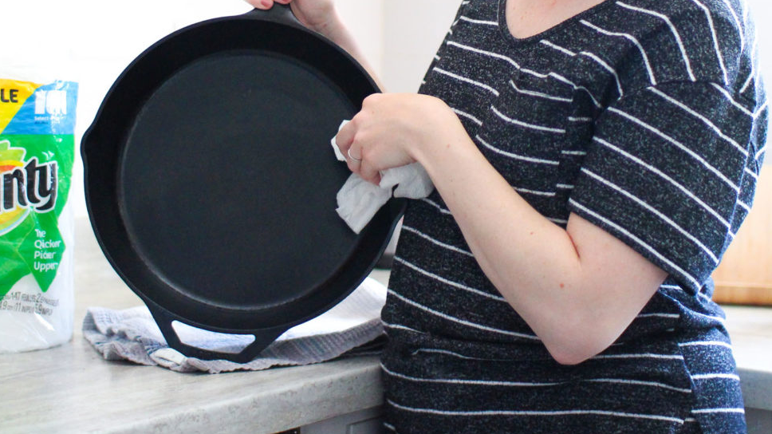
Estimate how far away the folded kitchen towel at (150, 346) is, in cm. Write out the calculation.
Edge pixels: (82, 335), (384, 302)
Actual size ≈ 29.3 cm
Size in pixels = sqrt((384 - 82)^2 + (335 - 302)^2) = 304 px
Focal length ≈ 1130 px
Depth = focal length * actual size / size in pixels = 1130 * 29.3 / 304 = 108.9 cm
